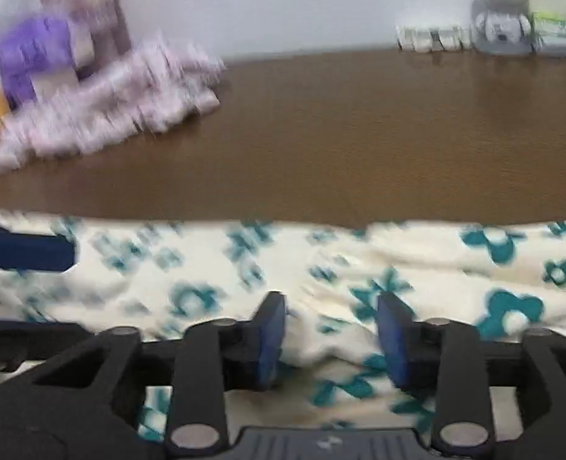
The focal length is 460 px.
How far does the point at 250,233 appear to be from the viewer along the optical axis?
0.239m

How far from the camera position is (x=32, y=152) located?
0.496 meters

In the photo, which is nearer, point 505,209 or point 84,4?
point 505,209

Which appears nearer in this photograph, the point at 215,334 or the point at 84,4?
the point at 215,334

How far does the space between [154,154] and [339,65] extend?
0.938ft

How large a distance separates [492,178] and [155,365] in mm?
261

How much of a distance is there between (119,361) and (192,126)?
0.418m

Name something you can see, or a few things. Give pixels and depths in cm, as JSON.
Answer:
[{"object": "brown table", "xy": [394, 144], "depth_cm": 34.9}, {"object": "crumpled pink-patterned garment", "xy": [111, 107], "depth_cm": 53.1}, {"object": "white figurine", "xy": [502, 12], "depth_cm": 51.1}]

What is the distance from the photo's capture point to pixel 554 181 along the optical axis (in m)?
0.266

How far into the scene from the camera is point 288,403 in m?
0.145

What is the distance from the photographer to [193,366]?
8.1 centimetres

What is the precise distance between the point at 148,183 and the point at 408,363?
1.047 feet

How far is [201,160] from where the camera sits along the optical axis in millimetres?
392

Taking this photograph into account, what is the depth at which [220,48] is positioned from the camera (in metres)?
0.733

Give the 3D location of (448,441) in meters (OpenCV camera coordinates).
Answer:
(0.022, 0.029, 0.055)

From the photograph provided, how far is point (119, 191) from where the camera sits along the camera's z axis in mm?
369

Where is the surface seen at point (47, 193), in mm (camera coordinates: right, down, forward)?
(-225, -31, 398)
